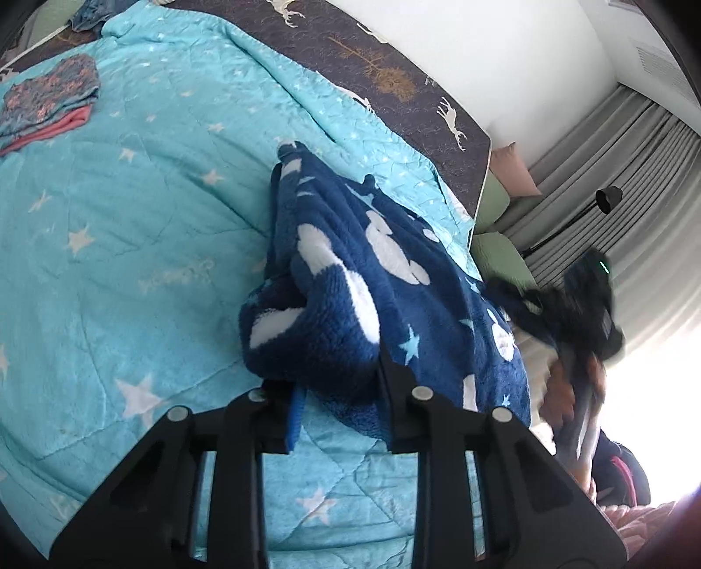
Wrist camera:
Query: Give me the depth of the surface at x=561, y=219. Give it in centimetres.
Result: 109.4 centimetres
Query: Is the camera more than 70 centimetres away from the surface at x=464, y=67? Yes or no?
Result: yes
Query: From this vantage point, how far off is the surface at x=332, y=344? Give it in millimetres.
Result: 85 millimetres
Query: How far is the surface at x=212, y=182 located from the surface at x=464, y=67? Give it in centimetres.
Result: 146.3 centimetres
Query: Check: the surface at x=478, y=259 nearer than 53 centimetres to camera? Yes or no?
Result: no
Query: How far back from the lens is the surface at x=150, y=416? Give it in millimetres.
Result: 87 millimetres
